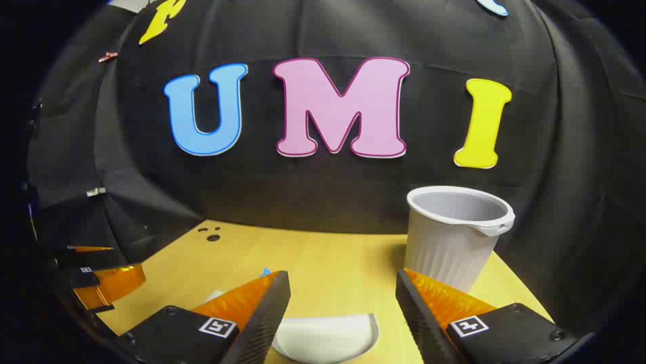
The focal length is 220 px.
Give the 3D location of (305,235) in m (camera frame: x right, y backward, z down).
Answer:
(-0.064, -0.747, 0.212)

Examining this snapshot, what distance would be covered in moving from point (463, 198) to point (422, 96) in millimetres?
340

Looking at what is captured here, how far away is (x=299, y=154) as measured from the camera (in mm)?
649

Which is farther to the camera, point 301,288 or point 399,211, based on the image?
point 399,211

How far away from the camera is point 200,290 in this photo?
44.1cm

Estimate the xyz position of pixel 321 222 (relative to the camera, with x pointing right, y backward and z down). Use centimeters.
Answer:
(-0.6, -73.6, 15.9)

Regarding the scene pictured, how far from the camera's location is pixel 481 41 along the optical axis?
40.5 cm

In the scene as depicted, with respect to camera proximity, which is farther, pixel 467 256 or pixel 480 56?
pixel 480 56

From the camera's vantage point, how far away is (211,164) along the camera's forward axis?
70.4 centimetres

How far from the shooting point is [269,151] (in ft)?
2.164

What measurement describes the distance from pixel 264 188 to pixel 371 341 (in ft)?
1.945

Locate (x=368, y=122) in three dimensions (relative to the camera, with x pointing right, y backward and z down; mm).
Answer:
(126, -580, -191)

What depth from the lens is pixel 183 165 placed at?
28.41 inches

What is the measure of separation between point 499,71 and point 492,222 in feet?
1.907

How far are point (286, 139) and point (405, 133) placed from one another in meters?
0.353

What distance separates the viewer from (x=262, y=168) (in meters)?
0.686

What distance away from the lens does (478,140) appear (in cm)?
53.2

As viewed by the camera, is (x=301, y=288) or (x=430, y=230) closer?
(x=430, y=230)

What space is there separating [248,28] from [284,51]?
7.02 inches

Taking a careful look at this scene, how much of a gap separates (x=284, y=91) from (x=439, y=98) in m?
0.454

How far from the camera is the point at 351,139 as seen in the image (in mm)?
609
